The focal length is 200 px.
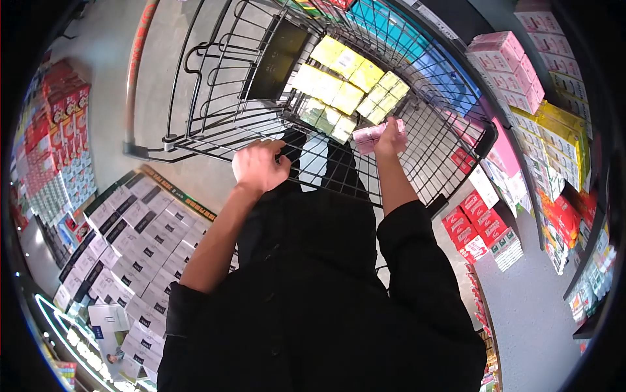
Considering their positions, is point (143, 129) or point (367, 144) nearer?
point (367, 144)

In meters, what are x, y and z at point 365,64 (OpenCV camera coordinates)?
(0.133, -0.359, 0.433)

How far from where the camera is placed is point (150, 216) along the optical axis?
108.2cm

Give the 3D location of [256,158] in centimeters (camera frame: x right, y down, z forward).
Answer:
(-10.7, -7.5, 35.0)

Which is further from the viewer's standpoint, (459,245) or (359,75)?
(459,245)

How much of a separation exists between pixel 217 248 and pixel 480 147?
580 millimetres

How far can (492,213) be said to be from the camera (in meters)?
0.868

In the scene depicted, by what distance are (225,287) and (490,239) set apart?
4.186 ft

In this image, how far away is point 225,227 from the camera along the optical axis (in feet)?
0.981

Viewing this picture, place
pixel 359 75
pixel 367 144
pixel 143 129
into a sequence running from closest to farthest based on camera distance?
1. pixel 359 75
2. pixel 367 144
3. pixel 143 129

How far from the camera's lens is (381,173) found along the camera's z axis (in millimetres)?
424

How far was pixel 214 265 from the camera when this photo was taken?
258mm

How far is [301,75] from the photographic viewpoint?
1.607 ft

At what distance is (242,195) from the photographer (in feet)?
1.093

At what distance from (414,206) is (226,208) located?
0.319 metres

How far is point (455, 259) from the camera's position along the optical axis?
4.464ft

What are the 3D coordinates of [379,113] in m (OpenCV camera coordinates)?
(0.175, -0.235, 0.493)

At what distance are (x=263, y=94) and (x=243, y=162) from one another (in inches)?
9.05

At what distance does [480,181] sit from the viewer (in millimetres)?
804

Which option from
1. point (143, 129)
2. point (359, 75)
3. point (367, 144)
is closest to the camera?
point (359, 75)

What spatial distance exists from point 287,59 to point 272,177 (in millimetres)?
325

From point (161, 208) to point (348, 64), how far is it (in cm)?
147.9
